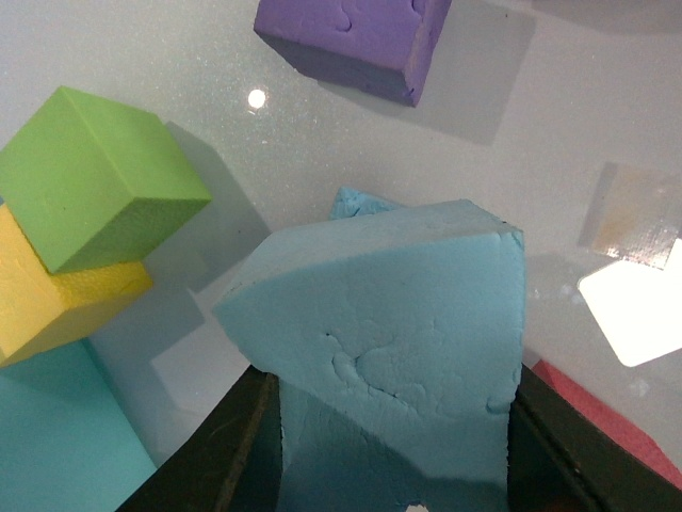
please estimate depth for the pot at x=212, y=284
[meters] not visible
